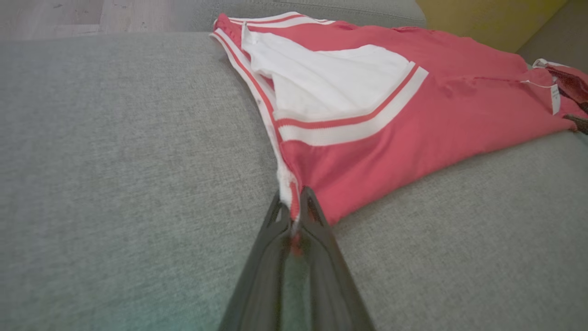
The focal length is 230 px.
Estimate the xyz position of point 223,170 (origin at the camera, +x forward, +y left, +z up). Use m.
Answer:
(0.114, 0.036, 0.002)

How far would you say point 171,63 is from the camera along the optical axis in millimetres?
159

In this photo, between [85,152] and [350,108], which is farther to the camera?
[350,108]

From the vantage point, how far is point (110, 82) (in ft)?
0.446

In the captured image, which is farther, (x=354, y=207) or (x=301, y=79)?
(x=301, y=79)

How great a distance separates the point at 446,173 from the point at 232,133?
0.141 m

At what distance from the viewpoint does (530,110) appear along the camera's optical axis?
0.681 ft

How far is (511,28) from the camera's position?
0.521m

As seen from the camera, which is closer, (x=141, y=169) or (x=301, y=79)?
(x=141, y=169)

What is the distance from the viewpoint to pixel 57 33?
66.3 centimetres

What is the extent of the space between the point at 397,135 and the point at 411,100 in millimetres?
42

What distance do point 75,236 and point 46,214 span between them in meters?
0.017

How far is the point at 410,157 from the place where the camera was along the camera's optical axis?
13.4cm

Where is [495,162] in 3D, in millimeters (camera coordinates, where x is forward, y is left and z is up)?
(167, -156, 9)

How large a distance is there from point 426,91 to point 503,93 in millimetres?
110

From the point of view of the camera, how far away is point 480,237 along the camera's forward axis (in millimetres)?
126

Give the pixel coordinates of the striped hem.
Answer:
(290, 202)

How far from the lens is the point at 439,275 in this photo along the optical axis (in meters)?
0.109
